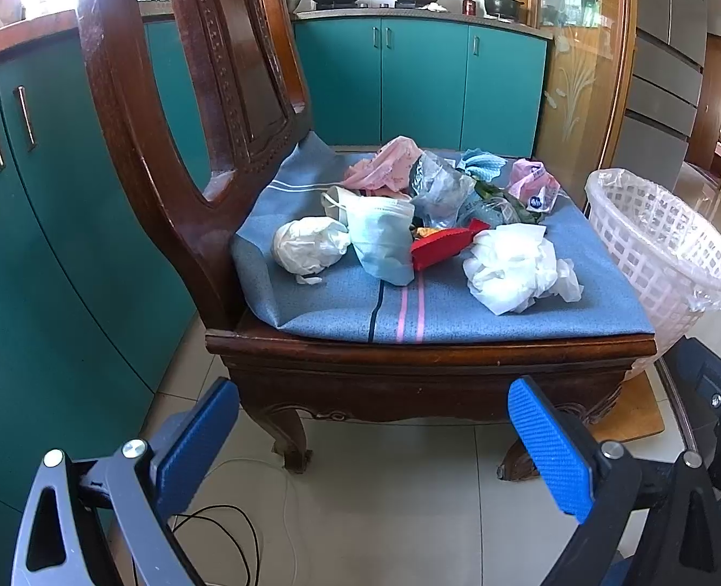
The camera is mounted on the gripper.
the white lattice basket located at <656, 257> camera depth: 24.8 centimeters
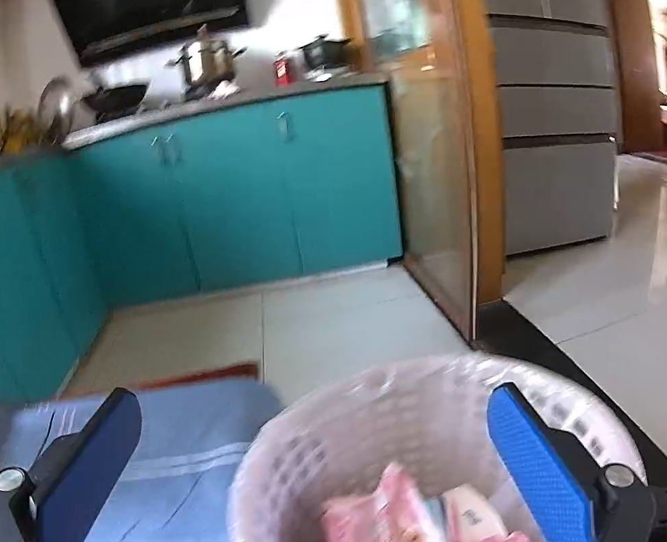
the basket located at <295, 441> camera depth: 29.7 centimeters
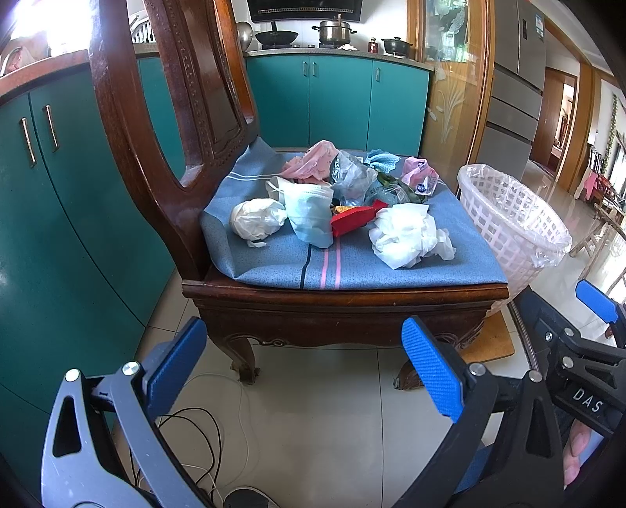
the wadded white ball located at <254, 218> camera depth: 28.3 centimeters
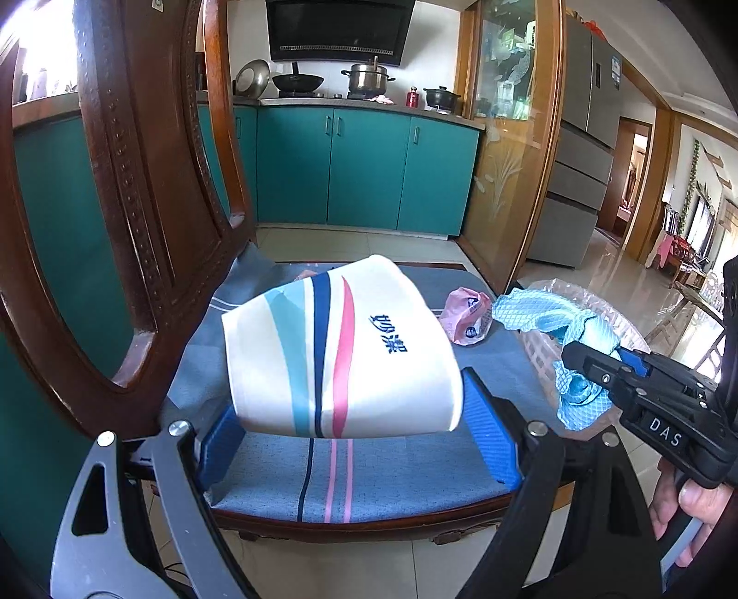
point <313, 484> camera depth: 18.8 centimeters
